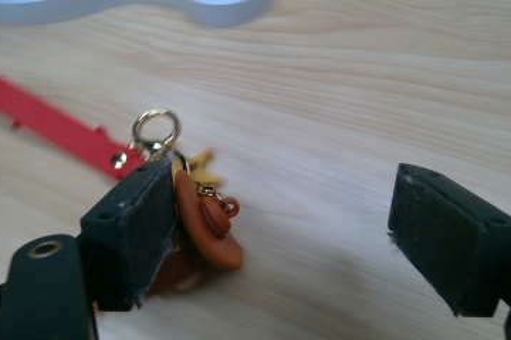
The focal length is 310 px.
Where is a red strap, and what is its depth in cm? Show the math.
Pixel: (87, 142)
Edge pixels: (53, 141), (66, 114)
Apparent size = √((66 − 53)² + (141 − 114)²) = 30 px
Actual size ≈ 1.5 cm
Distance = focal length × actual size ÷ apparent size = 310 × 1.5 ÷ 30 = 15.5 cm
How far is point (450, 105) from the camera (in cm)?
15.5
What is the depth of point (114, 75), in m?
0.176
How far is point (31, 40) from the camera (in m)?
0.195
